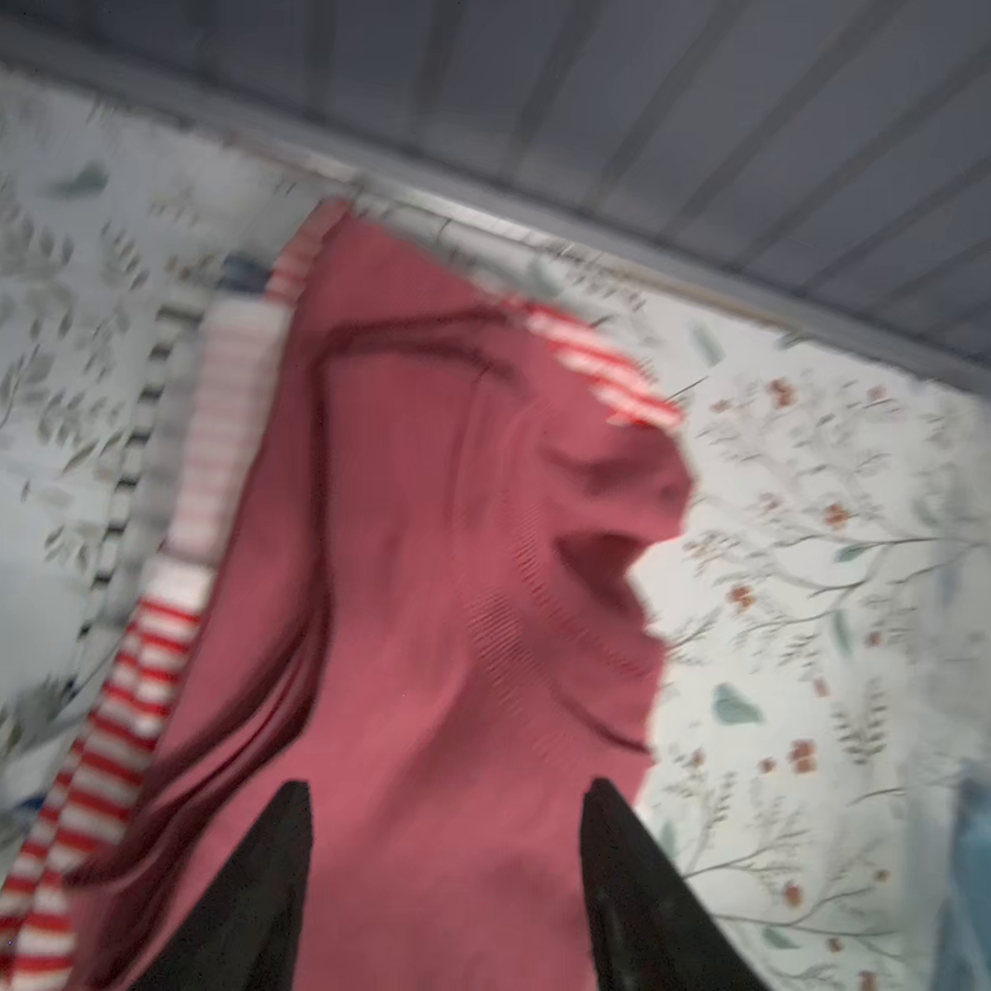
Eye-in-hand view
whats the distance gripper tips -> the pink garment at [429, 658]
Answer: Approximately 10 cm
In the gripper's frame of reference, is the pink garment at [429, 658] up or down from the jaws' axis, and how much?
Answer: 5 cm down
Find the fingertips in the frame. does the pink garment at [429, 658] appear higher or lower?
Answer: Higher
